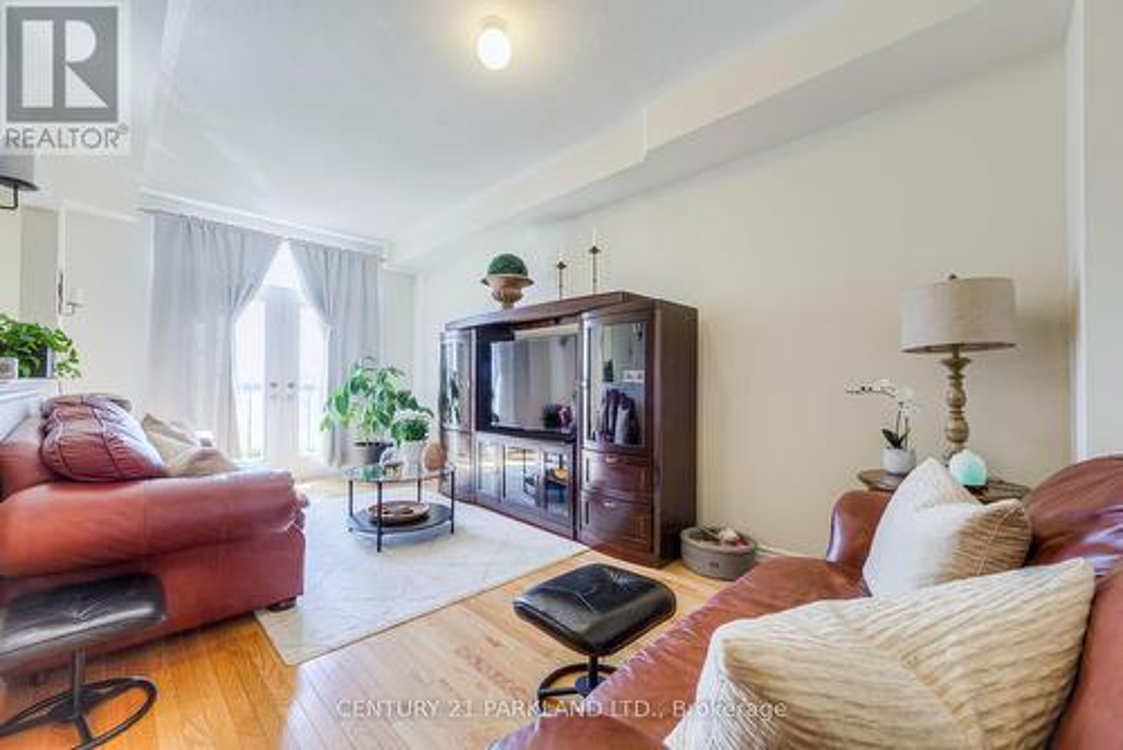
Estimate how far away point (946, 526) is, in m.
1.016
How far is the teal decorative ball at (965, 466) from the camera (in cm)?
177.8
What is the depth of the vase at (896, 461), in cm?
203.3
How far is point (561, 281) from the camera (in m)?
3.929
